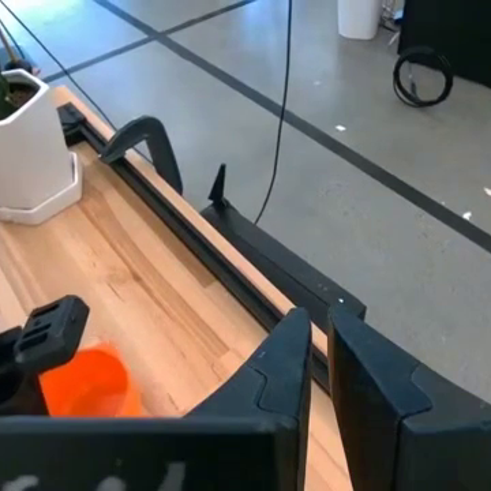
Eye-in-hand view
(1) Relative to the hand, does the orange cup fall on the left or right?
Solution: Pretty sure it's left.
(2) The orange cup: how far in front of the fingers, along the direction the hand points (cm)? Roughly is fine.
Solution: It's 23 cm.
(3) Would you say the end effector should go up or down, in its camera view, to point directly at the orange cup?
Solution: It has to go down to point at the orange cup.
